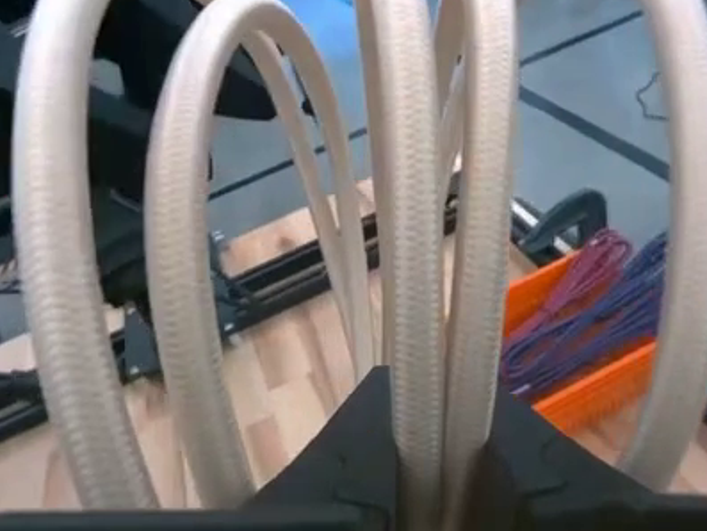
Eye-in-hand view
**Question:** How far back from the lens is pixel (593, 38)? Tell me briefly.
**Answer:** Roughly 2.898 m.

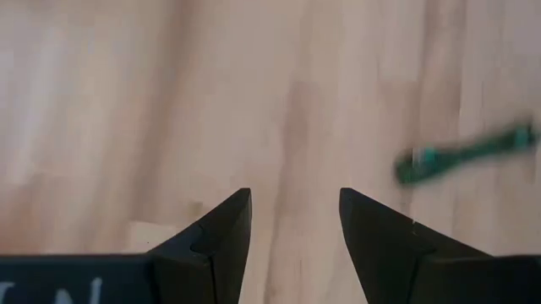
**Question:** How far back from the lens is pixel (281, 279)? Tell me briefly.
**Answer:** Roughly 0.268 m.

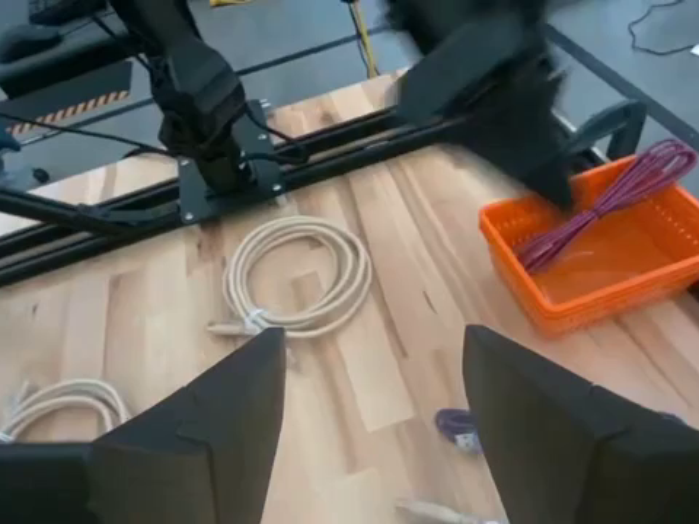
**Question:** How far back from the lens is pixel (229, 277)? Tell me briefly.
**Answer:** Roughly 0.485 m.

